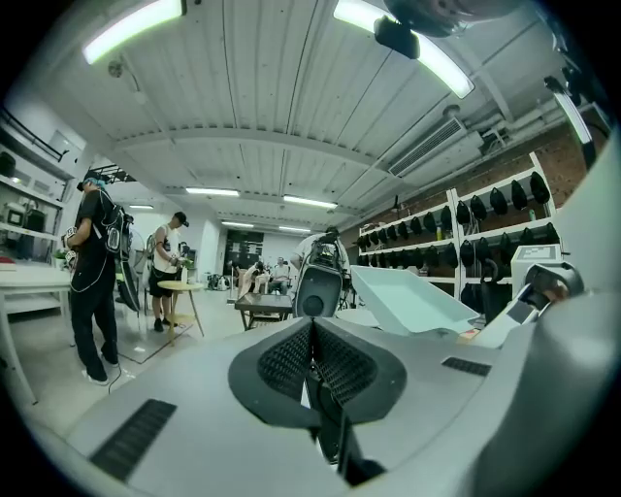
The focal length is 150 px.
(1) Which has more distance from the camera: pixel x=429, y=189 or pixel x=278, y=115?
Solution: pixel x=429, y=189
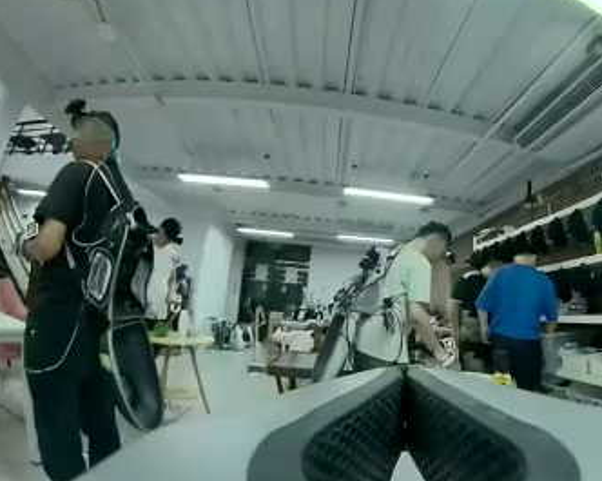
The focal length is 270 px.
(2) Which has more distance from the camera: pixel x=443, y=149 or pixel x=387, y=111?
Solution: pixel x=443, y=149
